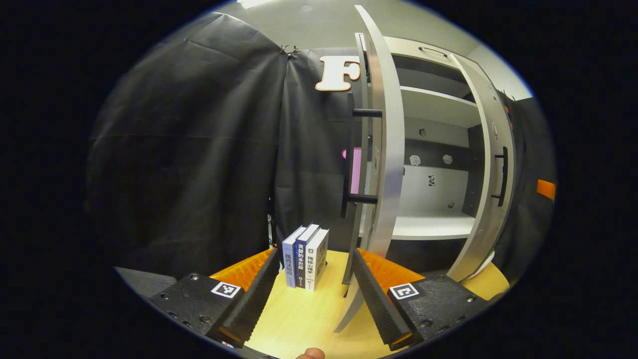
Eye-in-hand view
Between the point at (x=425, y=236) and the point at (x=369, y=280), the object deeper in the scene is the point at (x=425, y=236).
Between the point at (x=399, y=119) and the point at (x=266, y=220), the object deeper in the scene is the point at (x=266, y=220).
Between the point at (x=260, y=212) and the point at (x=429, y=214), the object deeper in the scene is the point at (x=260, y=212).
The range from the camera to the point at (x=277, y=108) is 66.7 cm.
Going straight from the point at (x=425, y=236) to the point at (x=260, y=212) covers 60.9 cm.
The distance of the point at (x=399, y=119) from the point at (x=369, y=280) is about 13.4 cm.
